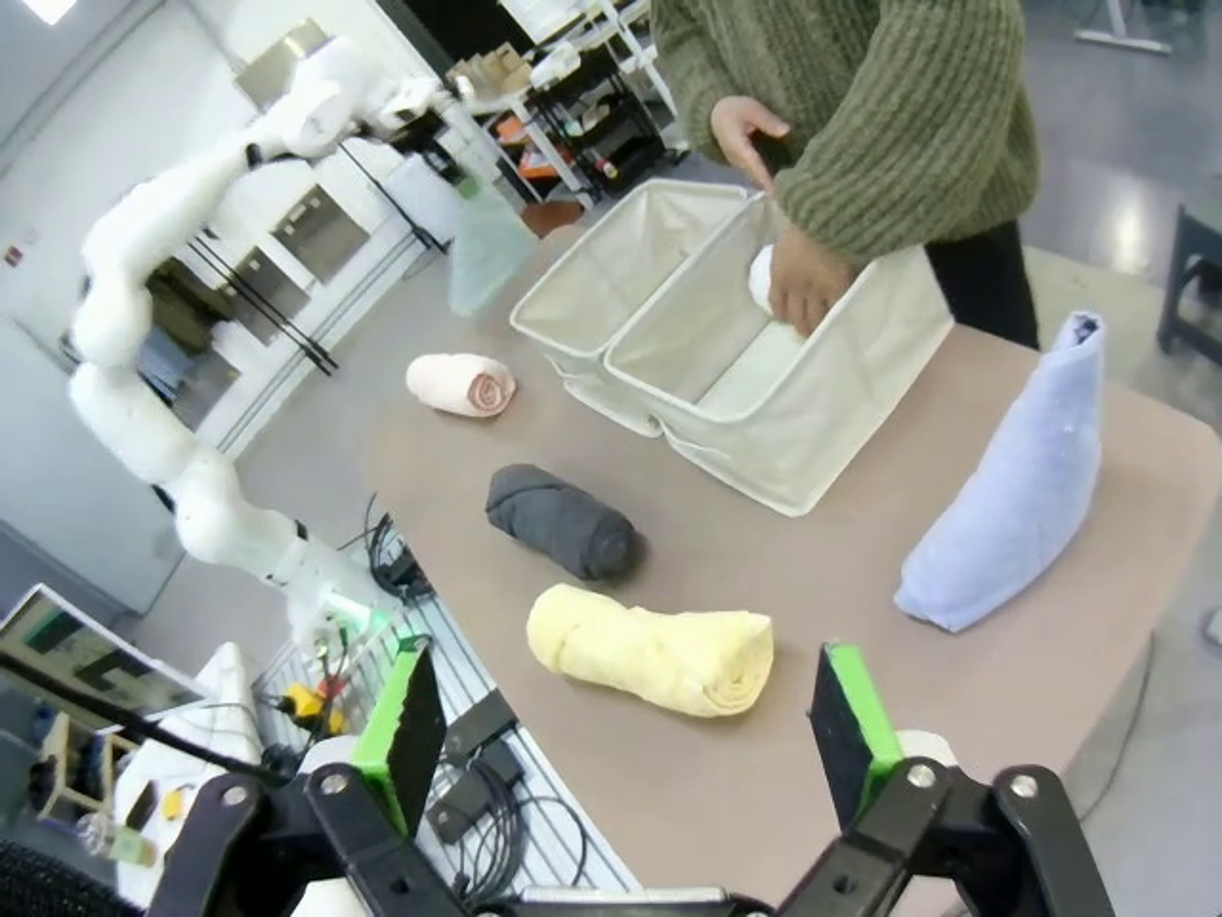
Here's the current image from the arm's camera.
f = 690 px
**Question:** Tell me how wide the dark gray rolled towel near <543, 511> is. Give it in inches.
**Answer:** 3.0 inches

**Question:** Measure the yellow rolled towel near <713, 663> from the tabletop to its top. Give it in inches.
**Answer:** 3.3 inches

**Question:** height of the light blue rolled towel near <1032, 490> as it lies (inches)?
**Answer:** 7.3 inches

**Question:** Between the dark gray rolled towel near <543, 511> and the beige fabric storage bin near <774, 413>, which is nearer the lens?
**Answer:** the beige fabric storage bin

